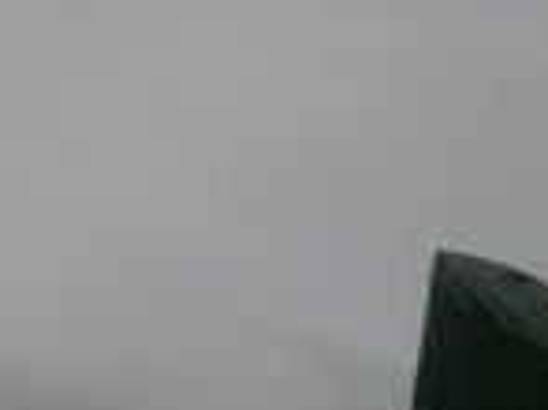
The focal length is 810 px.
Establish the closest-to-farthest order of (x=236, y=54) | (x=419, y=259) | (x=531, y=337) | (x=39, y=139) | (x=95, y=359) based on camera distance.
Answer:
(x=531, y=337) → (x=95, y=359) → (x=419, y=259) → (x=39, y=139) → (x=236, y=54)

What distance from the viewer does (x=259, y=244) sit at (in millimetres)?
168

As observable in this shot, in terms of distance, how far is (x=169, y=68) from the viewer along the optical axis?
0.21 metres

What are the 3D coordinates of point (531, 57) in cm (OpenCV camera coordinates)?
(6.2, -3.6, 21.9)

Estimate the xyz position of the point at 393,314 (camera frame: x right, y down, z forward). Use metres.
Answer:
(0.021, 0.021, 0.155)

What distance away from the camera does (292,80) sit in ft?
0.69

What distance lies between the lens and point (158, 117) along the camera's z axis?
0.654 ft

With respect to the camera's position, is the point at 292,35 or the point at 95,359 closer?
the point at 95,359

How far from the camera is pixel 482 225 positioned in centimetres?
17.3

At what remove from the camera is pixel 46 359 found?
144 millimetres

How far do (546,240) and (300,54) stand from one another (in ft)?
0.27

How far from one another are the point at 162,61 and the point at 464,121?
7.7 centimetres

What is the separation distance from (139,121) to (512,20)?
0.338 ft

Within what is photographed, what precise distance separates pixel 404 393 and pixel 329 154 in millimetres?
65

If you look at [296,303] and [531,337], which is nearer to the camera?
[531,337]

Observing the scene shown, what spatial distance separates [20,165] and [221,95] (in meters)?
0.05

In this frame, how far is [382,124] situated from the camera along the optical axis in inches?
7.79

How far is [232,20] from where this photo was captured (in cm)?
23.3

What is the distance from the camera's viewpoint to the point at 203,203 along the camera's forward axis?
0.580ft

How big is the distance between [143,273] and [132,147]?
42mm

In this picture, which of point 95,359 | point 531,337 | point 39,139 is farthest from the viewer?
point 39,139

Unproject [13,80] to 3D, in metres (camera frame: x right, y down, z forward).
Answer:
(-0.069, -0.033, 0.211)

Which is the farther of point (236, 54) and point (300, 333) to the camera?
point (236, 54)
